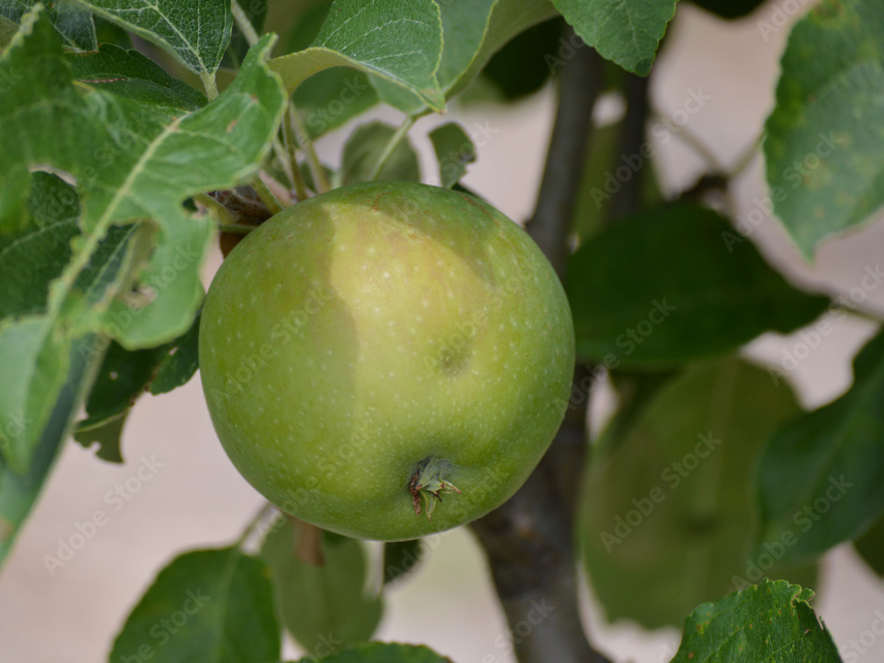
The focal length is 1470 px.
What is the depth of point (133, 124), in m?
0.249
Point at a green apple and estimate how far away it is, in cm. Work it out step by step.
Location: (387, 359)
Opposite edges: (200, 369), (573, 347)
Size in pixels = sqrt((573 - 200)^2 + (369 - 347)^2) = 374 px
Real size ≈ 6.9 cm
Distance from the camera = focal length * real size / size in pixels = 1470 * 6.9 / 374 = 27.1 cm
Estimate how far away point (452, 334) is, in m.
0.267
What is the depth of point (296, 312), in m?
0.267
